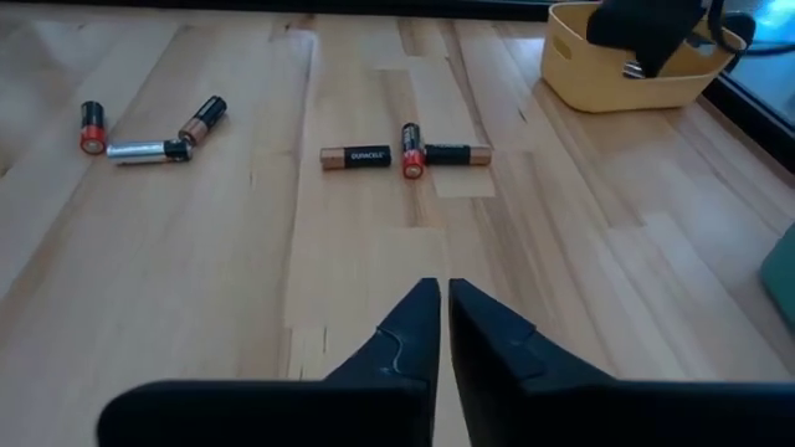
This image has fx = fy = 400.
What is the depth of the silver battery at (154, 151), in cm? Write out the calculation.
Real size ≈ 5.3 cm
Opposite edges: (107, 154), (191, 149)
Size in pixels = √((191 - 107)² + (154 - 149)²) = 84 px
Distance = focal length · real size / size in pixels = 400 · 5.3 / 84 = 25.2 cm
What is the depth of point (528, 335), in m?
0.071
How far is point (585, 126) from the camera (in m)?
0.346
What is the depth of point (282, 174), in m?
0.276
